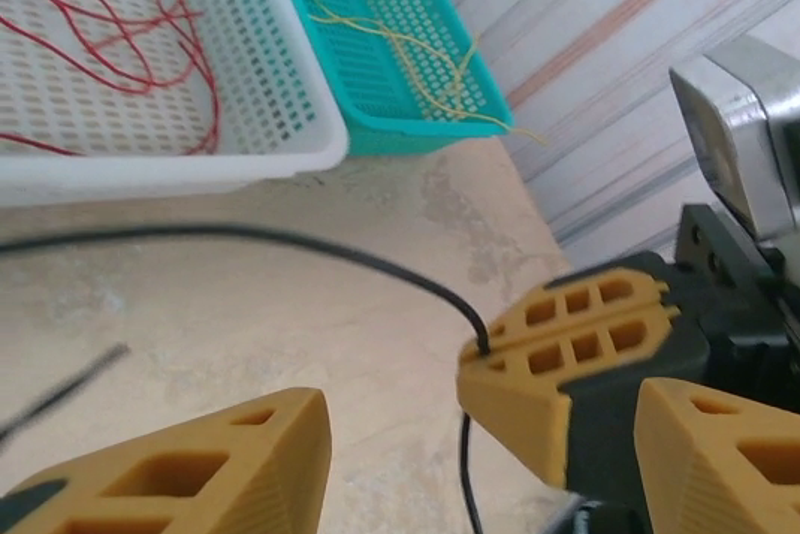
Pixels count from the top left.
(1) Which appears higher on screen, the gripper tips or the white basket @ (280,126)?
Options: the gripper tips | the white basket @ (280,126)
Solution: the white basket @ (280,126)
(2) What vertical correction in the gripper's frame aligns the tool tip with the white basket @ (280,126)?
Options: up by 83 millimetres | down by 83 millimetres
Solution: down by 83 millimetres
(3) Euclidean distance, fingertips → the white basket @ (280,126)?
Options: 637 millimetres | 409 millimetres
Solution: 409 millimetres
